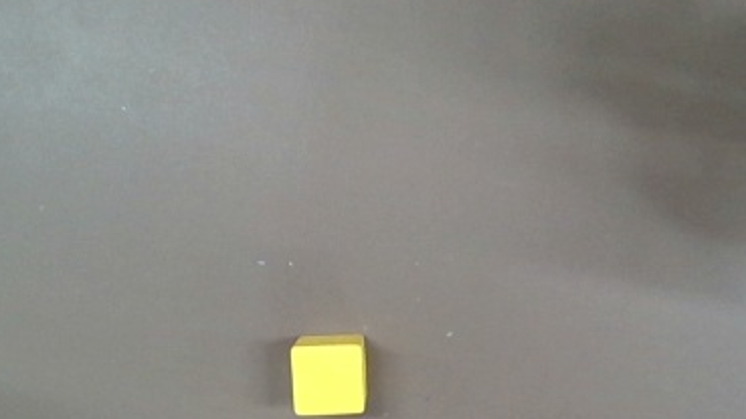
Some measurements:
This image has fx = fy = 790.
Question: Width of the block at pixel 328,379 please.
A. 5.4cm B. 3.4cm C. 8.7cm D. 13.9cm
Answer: A

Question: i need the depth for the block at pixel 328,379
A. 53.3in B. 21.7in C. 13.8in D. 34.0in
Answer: B

